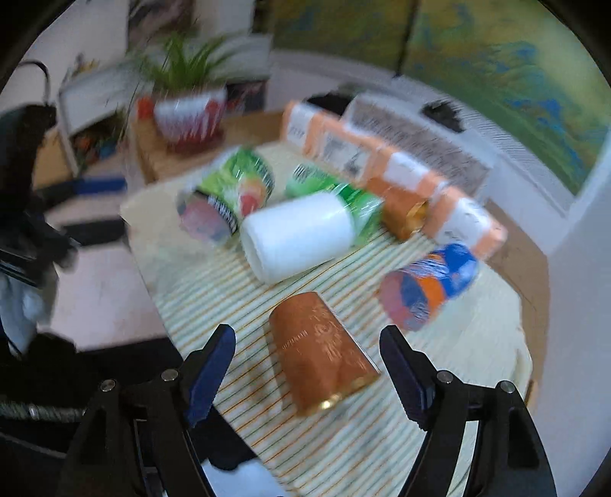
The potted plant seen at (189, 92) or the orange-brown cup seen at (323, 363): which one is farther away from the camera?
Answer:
The farther one is the potted plant.
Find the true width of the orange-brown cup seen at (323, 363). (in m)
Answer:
0.054 metres or so.
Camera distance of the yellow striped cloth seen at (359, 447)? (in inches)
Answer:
Roughly 6.2 inches.
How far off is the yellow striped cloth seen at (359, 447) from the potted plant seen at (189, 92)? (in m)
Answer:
~0.572 metres
